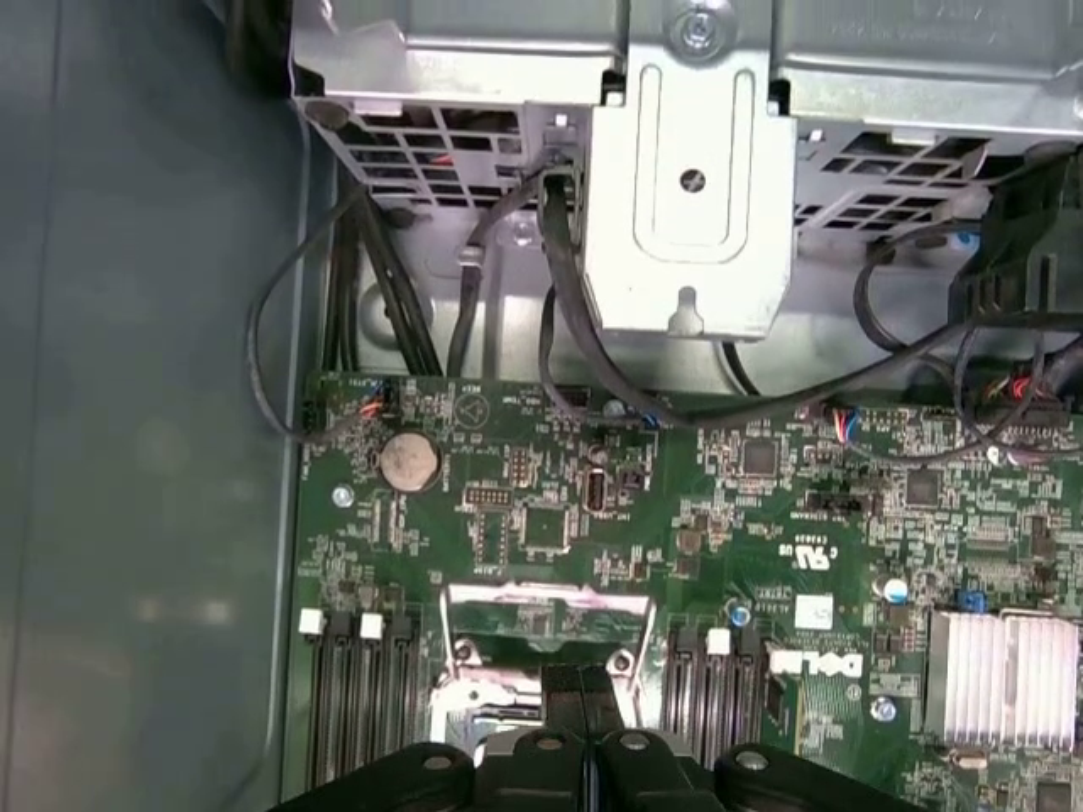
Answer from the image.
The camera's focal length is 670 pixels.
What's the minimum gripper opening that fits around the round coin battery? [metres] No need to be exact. ~0.02 metres
